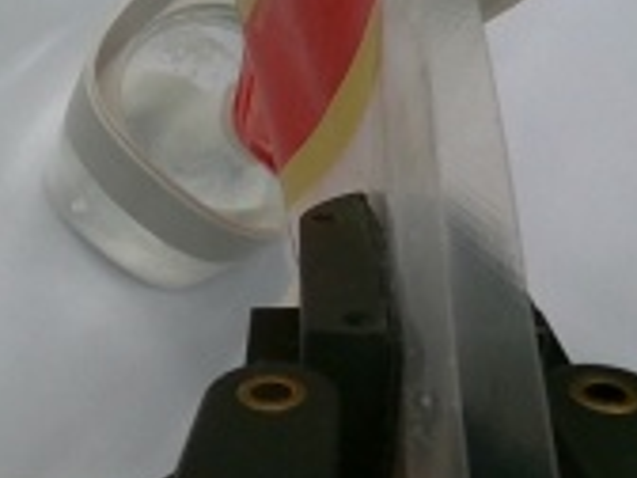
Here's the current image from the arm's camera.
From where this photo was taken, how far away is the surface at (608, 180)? 39.8 centimetres
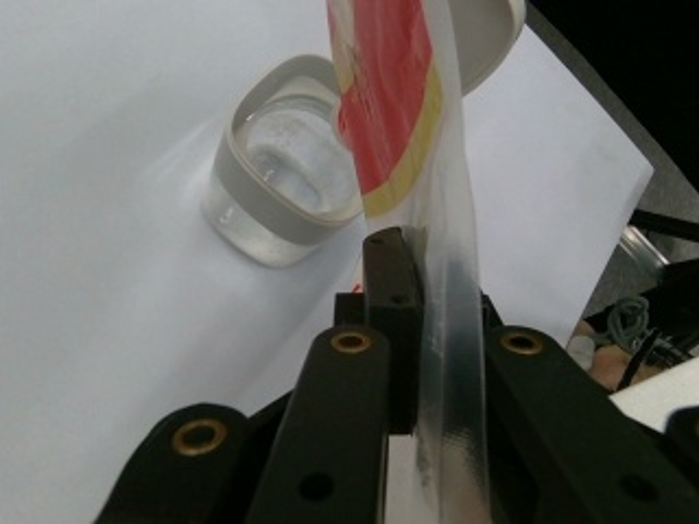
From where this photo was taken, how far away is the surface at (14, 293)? 24.7 centimetres
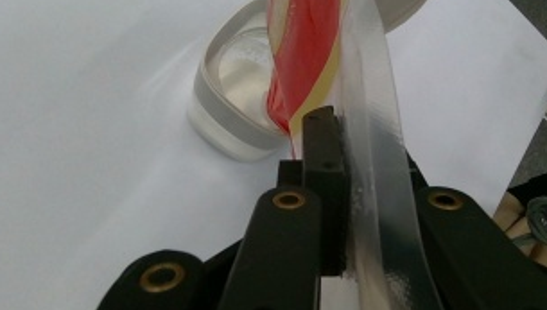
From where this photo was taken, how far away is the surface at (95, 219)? 27.5 centimetres
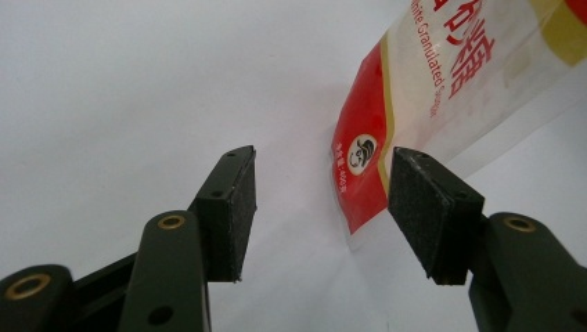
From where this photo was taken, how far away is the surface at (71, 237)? 14.8 centimetres
